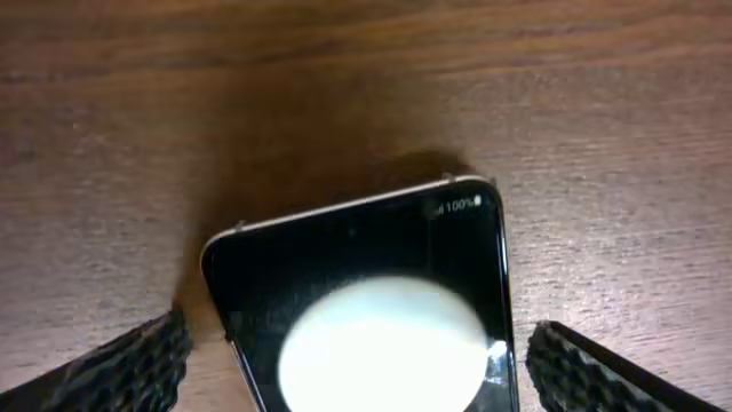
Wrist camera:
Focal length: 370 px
Horizontally, the phone located at (420, 232) is offset from the gripper to the right.
For the arm to point straight at the phone located at (420, 232), its up/down shift in the gripper's own frame is 1.1 inches up.
